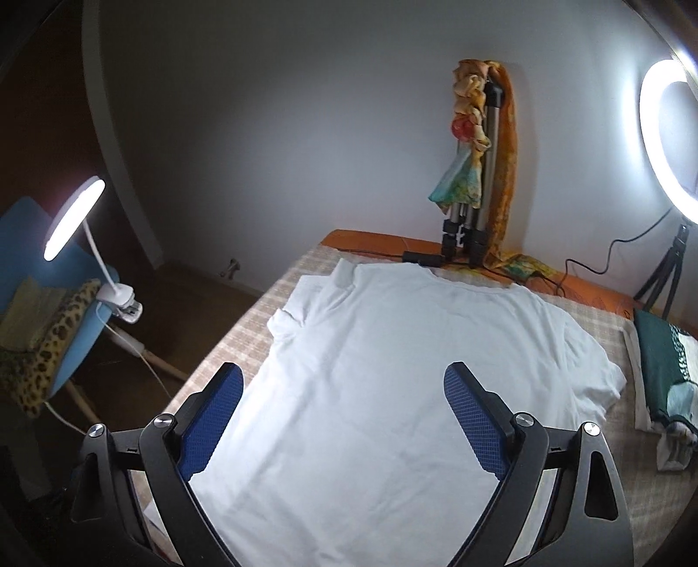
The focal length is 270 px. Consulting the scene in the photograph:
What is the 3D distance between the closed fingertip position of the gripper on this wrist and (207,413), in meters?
0.070

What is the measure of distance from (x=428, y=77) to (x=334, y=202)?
0.326 metres

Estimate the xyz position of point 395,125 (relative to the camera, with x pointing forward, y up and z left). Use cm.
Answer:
(40.4, 29.7, -9.7)

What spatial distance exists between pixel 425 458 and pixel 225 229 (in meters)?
0.854

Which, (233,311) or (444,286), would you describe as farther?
(233,311)

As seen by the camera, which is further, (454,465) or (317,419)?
(317,419)

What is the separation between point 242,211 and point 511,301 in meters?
0.709

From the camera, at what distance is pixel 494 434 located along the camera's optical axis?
0.065 meters

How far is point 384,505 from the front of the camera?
180mm

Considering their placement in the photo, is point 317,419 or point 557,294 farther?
point 557,294

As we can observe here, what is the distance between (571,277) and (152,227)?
65.72 inches

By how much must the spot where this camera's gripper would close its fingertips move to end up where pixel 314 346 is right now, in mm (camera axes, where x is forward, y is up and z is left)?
(216, -35, 37)

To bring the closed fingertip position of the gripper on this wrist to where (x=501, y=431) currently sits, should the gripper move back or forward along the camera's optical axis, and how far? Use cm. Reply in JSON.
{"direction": "back", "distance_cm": 6.6}

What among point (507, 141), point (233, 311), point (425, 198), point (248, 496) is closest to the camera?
point (248, 496)

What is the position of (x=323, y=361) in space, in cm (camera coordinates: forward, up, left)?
(32.0, -8.5, 2.3)

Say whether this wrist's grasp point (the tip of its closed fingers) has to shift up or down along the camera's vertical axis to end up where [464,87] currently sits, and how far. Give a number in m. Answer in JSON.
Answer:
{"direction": "up", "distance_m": 0.292}

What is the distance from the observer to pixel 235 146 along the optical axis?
1.900 ft

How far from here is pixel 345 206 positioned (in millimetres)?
547

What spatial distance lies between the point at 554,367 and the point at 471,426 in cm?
27.9

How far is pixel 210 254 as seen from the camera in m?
0.974

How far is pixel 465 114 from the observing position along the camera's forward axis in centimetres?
25.3

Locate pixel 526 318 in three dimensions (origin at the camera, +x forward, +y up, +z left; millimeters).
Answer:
(311, -37, -262)

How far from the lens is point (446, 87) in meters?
0.317

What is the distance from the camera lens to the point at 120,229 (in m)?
0.987

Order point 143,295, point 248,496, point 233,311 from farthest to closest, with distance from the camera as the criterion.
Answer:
point 143,295
point 233,311
point 248,496

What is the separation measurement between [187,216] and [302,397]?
0.921 m

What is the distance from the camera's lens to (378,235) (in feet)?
1.769
